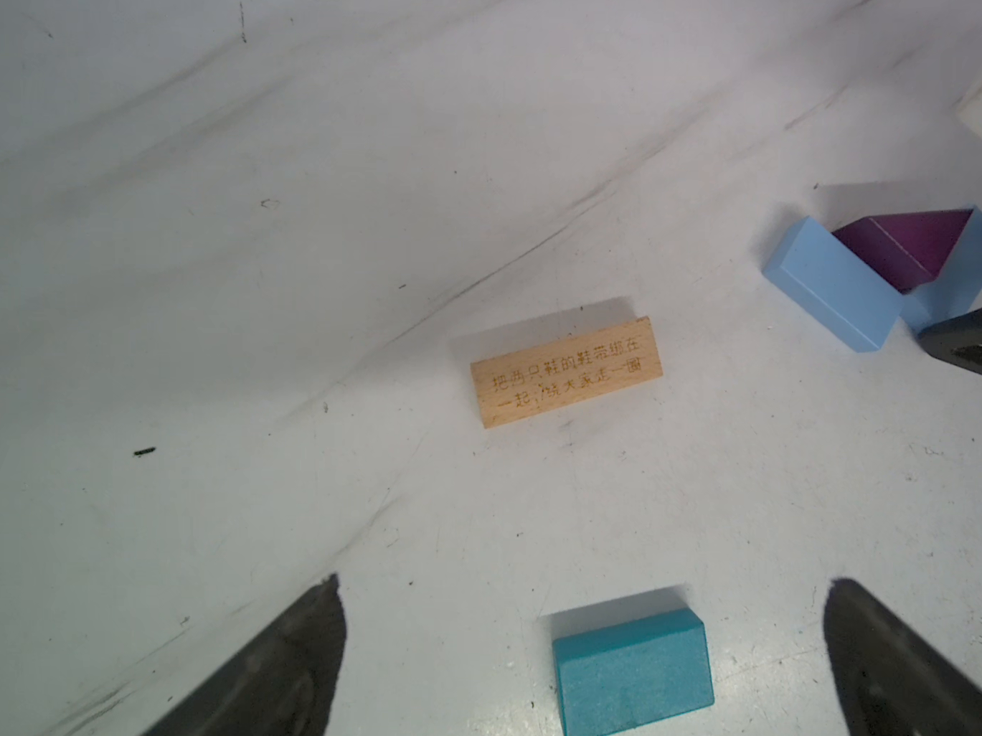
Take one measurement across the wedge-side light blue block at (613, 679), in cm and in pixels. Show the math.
Physical size: about 5.9 cm
Opposite edges: (559, 693), (708, 656)
Size in pixels = sqrt((708 - 559)^2 + (693 - 656)^2) = 154 px
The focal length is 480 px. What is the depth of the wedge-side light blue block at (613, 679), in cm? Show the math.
Depth = focal length * physical size / size in pixels = 480 * 5.9 / 154 = 18.4 cm
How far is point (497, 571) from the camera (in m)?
0.189
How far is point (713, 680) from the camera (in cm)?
20.2
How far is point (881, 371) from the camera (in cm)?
23.1
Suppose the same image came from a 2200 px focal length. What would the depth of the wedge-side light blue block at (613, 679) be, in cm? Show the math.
Depth = focal length * physical size / size in pixels = 2200 * 5.9 / 154 = 84.3 cm
